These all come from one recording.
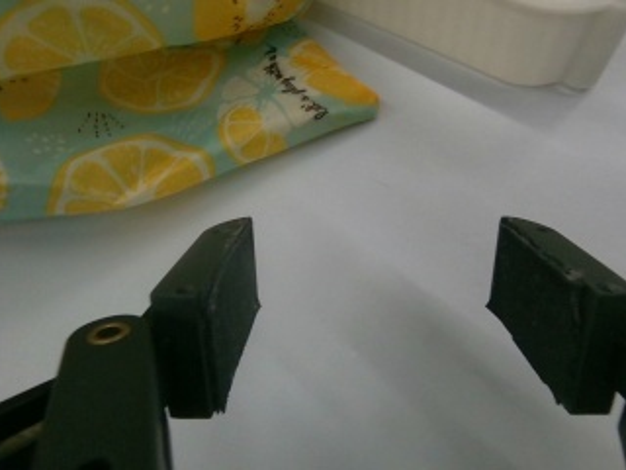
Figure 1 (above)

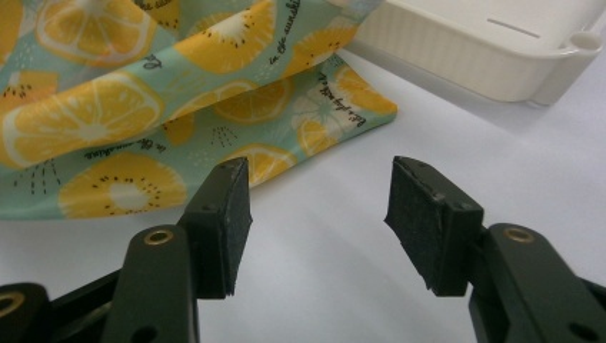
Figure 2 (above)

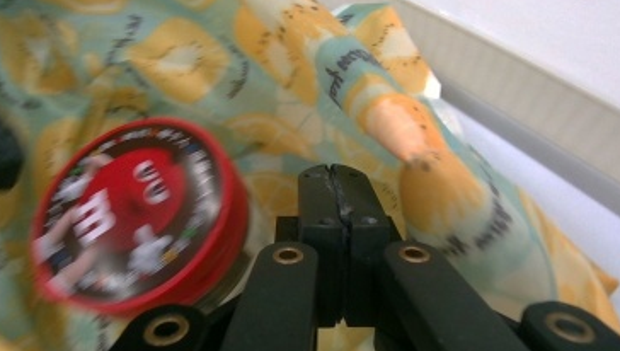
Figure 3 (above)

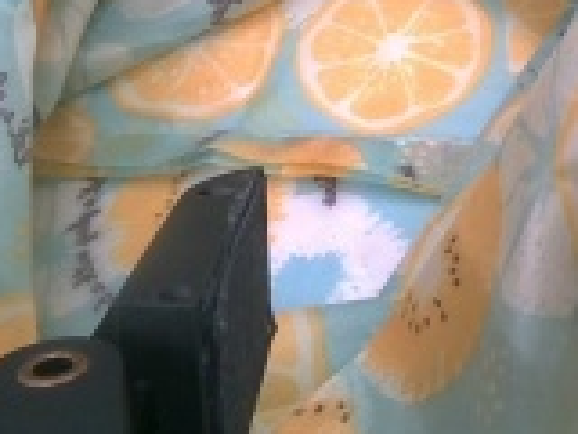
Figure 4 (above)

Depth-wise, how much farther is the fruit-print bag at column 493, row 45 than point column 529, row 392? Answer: around 8.8 centimeters
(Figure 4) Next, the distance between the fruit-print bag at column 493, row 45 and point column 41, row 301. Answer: around 12.3 centimeters
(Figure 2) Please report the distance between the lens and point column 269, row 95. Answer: around 18.7 centimeters
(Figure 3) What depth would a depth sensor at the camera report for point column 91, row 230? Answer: around 10.5 centimeters
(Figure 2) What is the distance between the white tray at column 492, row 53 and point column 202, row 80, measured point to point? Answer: around 14.7 centimeters
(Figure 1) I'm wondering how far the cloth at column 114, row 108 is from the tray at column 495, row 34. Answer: around 14.6 centimeters
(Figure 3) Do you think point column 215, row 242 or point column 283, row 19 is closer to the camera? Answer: point column 215, row 242
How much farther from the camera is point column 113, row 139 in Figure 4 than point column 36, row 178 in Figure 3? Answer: 4.5 centimeters
